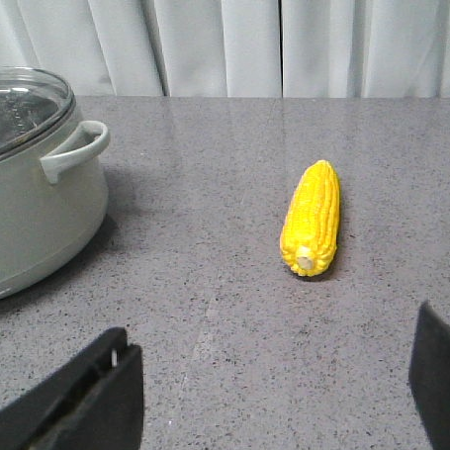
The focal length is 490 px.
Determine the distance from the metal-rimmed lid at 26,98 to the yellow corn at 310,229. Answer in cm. 32.1 cm
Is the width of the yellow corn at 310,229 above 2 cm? yes
